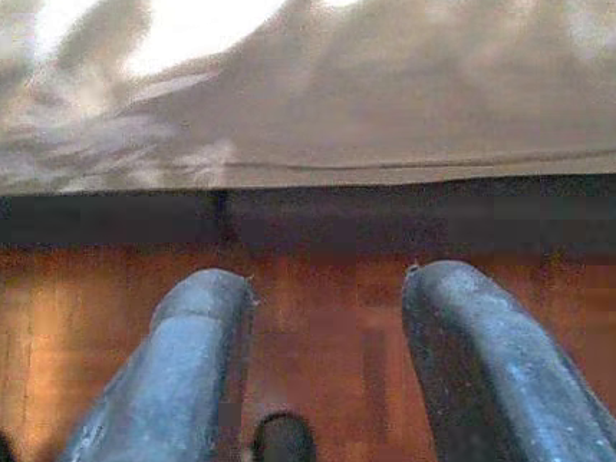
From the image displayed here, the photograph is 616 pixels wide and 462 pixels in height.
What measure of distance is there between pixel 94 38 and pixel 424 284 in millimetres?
274

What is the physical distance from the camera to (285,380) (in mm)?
679

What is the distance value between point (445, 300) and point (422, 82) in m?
0.287

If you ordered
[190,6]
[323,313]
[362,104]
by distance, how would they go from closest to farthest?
[190,6], [362,104], [323,313]

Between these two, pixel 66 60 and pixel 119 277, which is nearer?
pixel 66 60

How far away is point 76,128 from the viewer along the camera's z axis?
360 mm

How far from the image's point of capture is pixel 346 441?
0.664 metres

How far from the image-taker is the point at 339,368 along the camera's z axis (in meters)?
0.680

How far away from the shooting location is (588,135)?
15.26 inches

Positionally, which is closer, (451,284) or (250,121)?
(451,284)

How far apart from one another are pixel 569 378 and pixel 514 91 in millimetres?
323

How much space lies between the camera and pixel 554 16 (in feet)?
1.025

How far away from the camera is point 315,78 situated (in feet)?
1.118

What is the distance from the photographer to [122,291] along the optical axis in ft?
2.273

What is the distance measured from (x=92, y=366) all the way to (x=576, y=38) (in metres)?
0.602

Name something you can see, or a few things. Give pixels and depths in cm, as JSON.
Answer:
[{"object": "sheet", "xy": [424, 106], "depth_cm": 36.6}]

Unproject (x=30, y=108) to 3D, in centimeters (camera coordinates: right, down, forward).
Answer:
(-16.3, -7.2, 34.3)

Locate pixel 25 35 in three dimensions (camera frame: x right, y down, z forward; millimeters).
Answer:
(-148, -102, 307)
